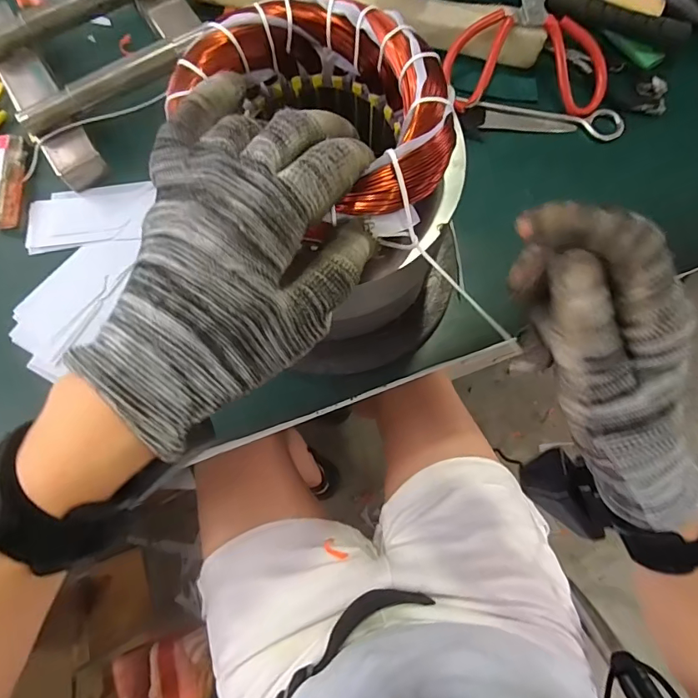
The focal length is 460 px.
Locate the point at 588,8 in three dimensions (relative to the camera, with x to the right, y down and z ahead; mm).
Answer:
(211, -300, 395)

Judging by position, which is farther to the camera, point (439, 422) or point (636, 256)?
point (439, 422)

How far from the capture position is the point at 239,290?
166 mm

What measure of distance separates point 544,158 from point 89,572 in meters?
0.867

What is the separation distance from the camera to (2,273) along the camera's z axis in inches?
15.67

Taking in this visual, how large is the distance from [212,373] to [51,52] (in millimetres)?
442

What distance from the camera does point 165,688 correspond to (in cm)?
51.4

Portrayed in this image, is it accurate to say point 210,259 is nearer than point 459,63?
Yes

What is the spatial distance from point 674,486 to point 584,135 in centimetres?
33.2

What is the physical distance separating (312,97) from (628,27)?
338 millimetres

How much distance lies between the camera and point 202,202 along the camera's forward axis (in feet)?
0.556

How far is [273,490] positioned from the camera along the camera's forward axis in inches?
21.81

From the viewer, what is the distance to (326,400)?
35.9 cm

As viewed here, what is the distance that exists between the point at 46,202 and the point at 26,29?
149 millimetres

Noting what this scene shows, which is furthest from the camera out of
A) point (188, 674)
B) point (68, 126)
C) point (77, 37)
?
point (188, 674)

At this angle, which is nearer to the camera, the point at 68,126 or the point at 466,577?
the point at 68,126

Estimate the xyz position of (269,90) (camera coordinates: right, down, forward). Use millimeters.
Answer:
(-44, -145, 256)

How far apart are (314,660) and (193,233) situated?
1.404 ft

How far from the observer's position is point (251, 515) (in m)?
0.528

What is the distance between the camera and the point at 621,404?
19.1 centimetres

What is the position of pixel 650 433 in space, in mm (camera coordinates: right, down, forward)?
(129, 36, 196)

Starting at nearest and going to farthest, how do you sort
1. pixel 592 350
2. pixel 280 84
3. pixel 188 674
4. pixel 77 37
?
pixel 592 350 < pixel 280 84 < pixel 77 37 < pixel 188 674

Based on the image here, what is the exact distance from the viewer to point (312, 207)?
172mm
